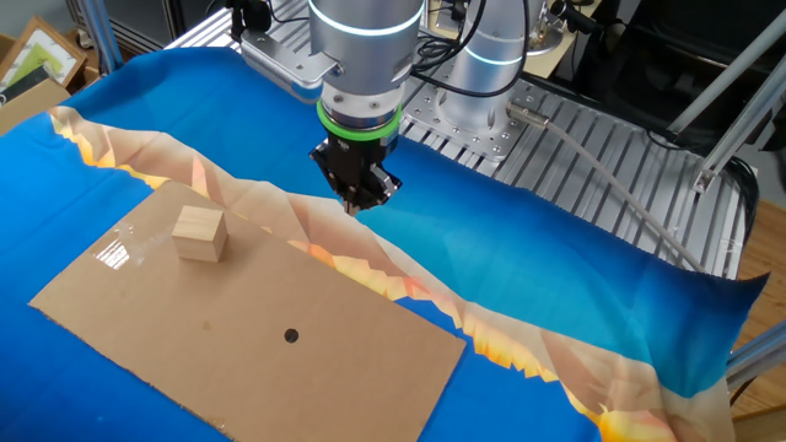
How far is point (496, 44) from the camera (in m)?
0.987
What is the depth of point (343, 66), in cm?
49.0
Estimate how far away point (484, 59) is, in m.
1.017
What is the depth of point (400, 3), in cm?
44.1
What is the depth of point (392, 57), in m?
0.487
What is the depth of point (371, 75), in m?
0.496
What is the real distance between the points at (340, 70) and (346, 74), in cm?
0.6
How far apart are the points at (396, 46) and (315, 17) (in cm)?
7.2
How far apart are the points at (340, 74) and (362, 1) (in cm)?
8.1
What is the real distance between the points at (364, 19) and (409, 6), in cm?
4.0
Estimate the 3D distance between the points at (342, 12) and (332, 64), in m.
0.059
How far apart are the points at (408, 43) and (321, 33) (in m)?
0.076
